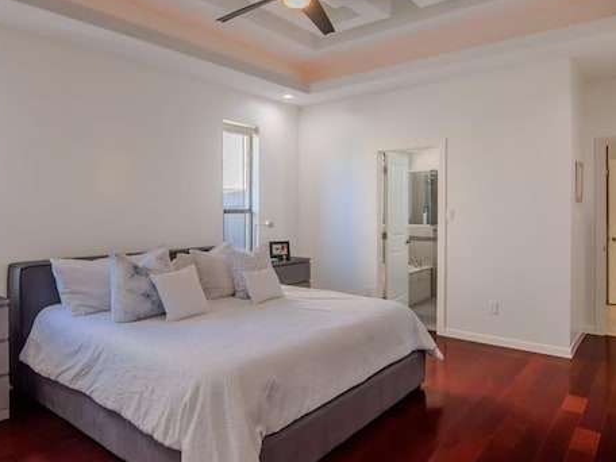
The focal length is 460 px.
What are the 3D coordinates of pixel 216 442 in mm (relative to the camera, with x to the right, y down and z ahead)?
(-385, 883, 1946)

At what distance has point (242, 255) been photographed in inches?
149

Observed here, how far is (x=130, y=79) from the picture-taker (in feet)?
13.2

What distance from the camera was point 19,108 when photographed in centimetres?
333

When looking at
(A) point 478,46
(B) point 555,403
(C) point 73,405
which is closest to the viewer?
(C) point 73,405

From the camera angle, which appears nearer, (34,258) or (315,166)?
(34,258)

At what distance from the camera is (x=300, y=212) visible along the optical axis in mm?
6071

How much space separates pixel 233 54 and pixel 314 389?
335 cm

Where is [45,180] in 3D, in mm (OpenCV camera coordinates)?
(-2073, -401, 3504)

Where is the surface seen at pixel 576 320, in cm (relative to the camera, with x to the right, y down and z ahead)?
(257, 86, 457)

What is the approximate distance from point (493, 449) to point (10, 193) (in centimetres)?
365

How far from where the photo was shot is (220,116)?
16.1ft

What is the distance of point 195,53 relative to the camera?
13.1ft

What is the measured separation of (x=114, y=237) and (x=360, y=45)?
10.1 ft

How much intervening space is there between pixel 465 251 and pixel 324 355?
9.00ft

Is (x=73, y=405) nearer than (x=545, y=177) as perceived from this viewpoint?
Yes

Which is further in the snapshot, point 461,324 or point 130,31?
point 461,324

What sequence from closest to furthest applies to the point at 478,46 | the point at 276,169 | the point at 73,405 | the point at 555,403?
the point at 73,405 → the point at 555,403 → the point at 478,46 → the point at 276,169

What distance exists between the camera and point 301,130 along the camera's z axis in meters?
5.98

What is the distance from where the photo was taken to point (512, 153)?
4453 millimetres

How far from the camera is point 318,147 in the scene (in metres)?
5.83

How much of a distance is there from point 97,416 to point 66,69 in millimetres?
2686

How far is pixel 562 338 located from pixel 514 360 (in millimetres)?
512
